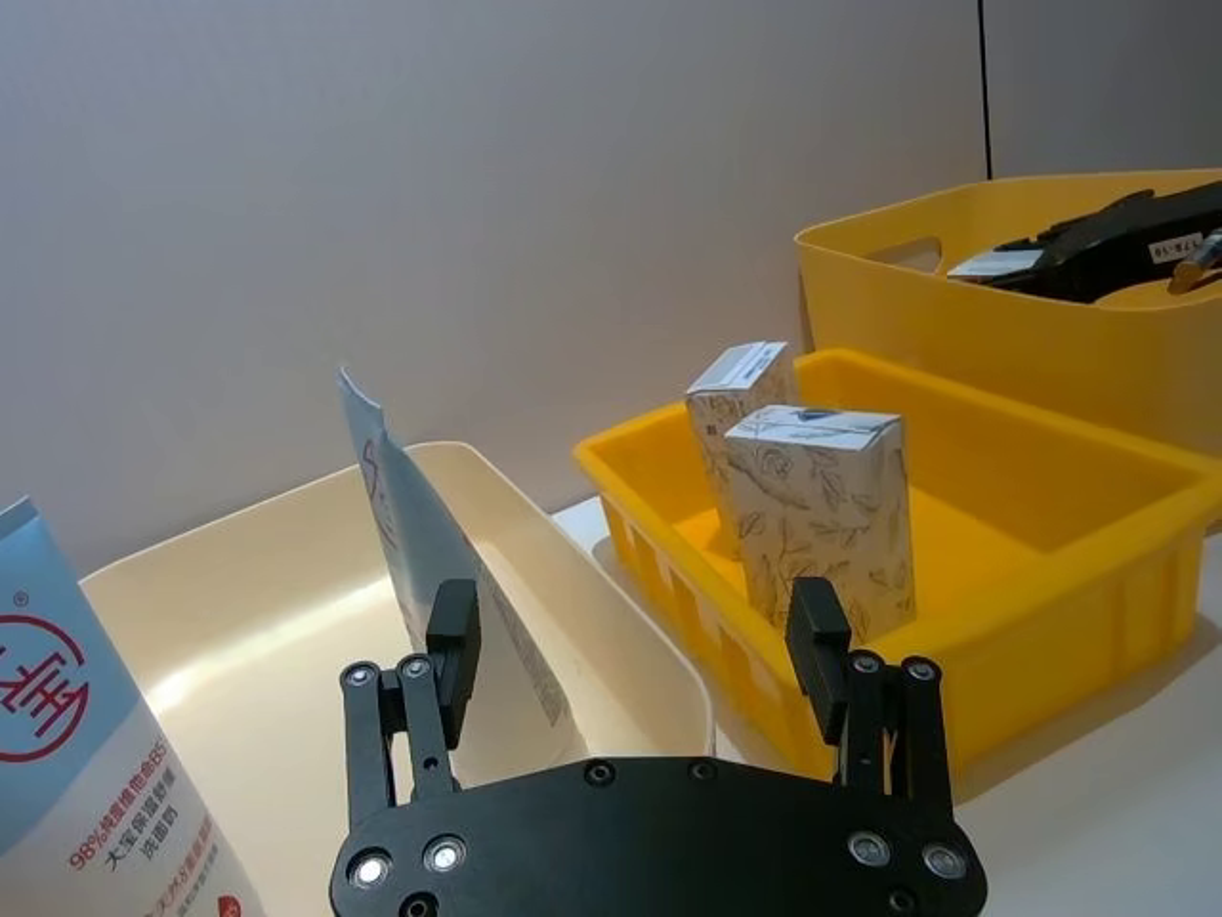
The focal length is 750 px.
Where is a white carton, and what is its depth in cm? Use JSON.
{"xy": [816, 476], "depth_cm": 27.8}
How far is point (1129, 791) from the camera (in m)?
0.24
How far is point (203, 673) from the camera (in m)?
0.43
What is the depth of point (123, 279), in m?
0.39
